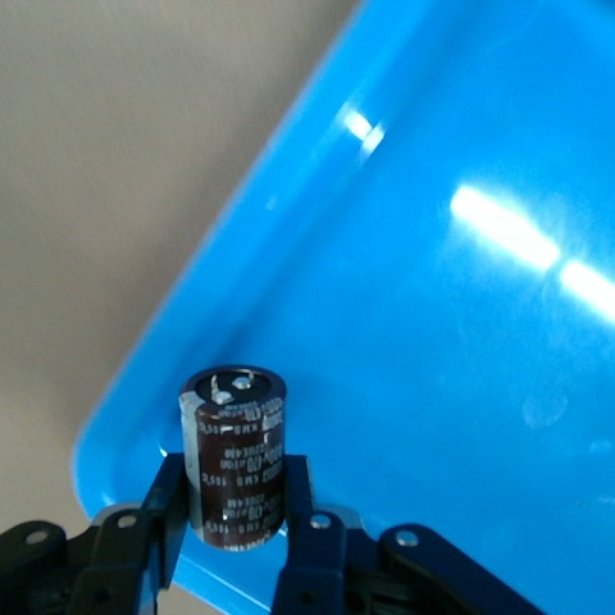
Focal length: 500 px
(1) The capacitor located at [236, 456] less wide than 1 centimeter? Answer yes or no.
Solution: No.
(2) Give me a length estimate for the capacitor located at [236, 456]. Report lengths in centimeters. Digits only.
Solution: 5
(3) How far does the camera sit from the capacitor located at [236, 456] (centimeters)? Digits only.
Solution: 14
